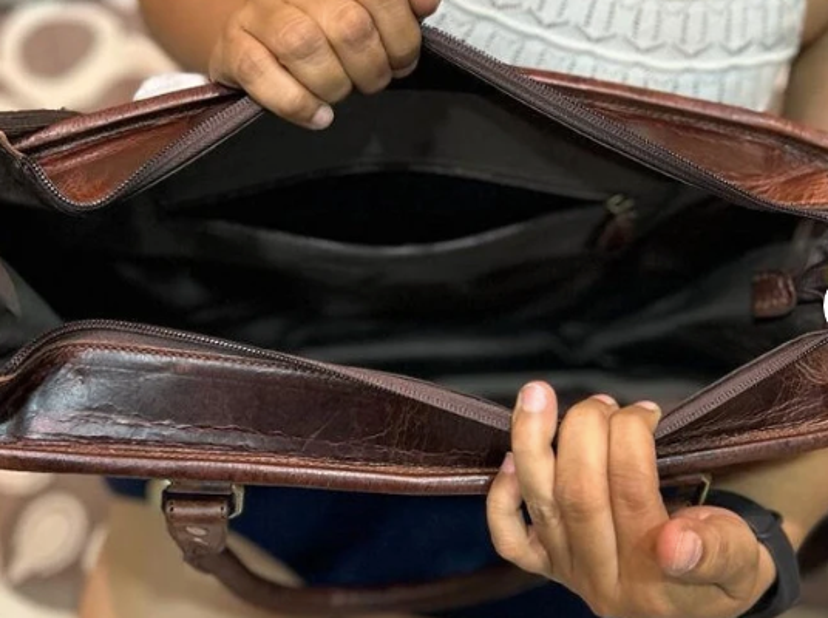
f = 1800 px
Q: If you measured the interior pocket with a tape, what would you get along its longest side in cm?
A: About 20.1 centimeters.
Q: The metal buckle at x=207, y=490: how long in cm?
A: About 3.4 centimeters.
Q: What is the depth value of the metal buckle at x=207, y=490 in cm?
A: About 73.9 centimeters.
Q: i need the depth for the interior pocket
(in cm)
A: About 87.6 centimeters.
